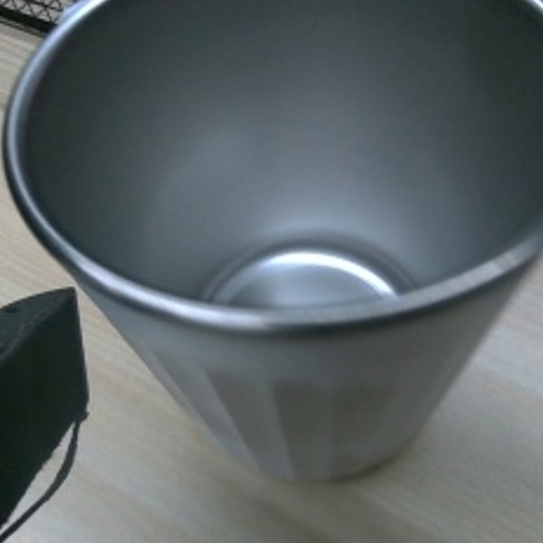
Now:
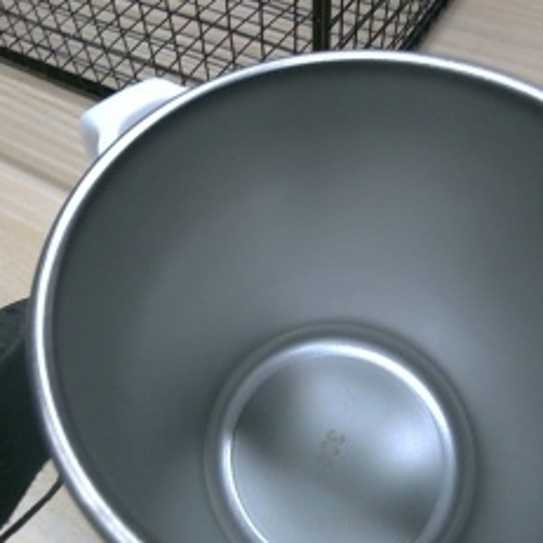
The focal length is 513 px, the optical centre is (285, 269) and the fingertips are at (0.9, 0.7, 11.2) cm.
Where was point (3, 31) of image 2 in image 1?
out of view
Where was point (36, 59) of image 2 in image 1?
[29, 15]
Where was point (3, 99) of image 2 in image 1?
out of view
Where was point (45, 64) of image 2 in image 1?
[38, 19]
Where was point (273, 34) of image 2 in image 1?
out of view
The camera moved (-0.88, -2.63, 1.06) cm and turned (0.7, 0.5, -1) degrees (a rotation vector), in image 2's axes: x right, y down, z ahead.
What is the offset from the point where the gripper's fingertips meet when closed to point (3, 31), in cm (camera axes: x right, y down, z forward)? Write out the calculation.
Match in image 1: out of view, so can't triangulate
Depth: about 26.6 cm
Right of the camera: about -14.8 cm
Down from the camera: about -12.5 cm
From the fingertips = (right, down, depth) - fingertips = (-14.8, -12.5, 26.6) - (0.9, 0.7, 11.2) = (-15.7, -13.2, 15.4) cm
Would closing now pinch that exact spot? no
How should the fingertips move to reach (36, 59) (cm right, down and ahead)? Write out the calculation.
Match in image 1: (29, 15)
Lens distortion: small
Corrected for the turn = (29, 15) rotated by (-0.7, -0.5, 1) degrees = (29, 17)
Disparity in y = 17 - 59 = -42 px
Pixels from centre = 17 - 269 = -252 px
Depth = (focal length * move down - pixels from centre * move ahead) / disparity = (513 * (-2.63) - (-252) * 1.06) / (-42) = (-1349.19 - (-267.12)) / (-42) = -1082.07 / (-42) = 25.8 cm
Right of the camera = (x - centre x) * depth / focal length = (36 - 285) * 25.8 / 513 = -12.5 cm
Down from the camera = (y - centre y) * depth / focal length = (59 - 269) * 25.8 / 513 = -10.6 cm
From the fingertips = (right, down, depth) - fingertips = (-12.5, -10.6, 25.8) - (0.9, 0.7, 11.2) = (-13.4, -11.3, 14.6) cm
Would closing now pinch that exact spot? no
